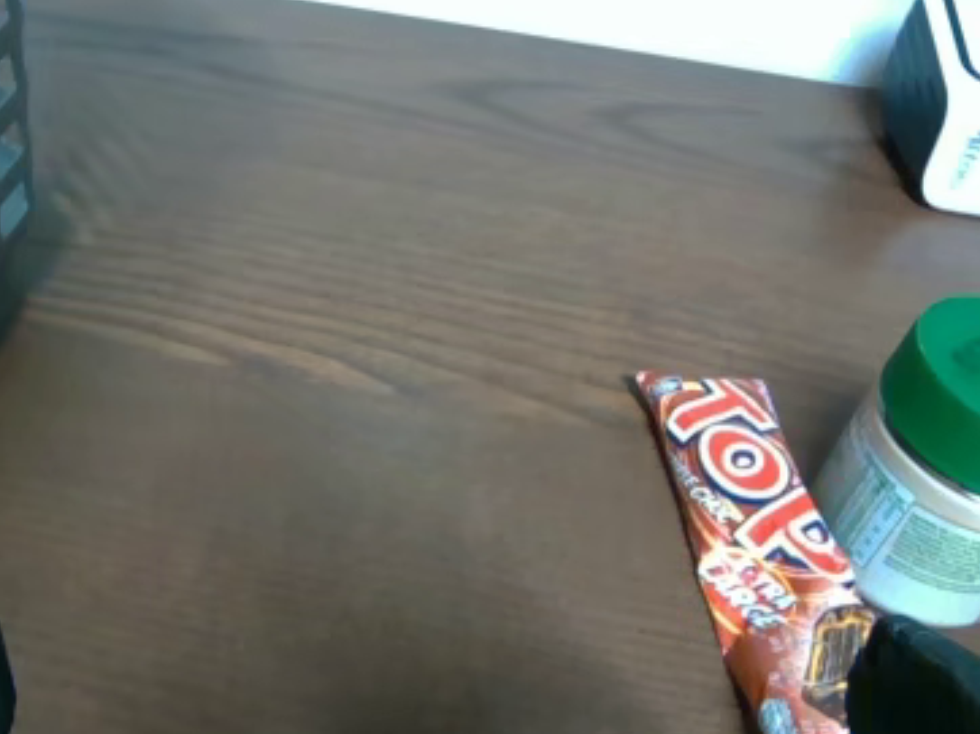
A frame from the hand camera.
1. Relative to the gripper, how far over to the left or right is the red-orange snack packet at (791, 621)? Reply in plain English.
10.4cm right, approximately.
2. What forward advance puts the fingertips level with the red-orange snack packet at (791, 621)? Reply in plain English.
Roughly 11.6cm.
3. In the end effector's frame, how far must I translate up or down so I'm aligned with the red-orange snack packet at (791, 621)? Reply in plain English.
Move the gripper 10.3cm down.
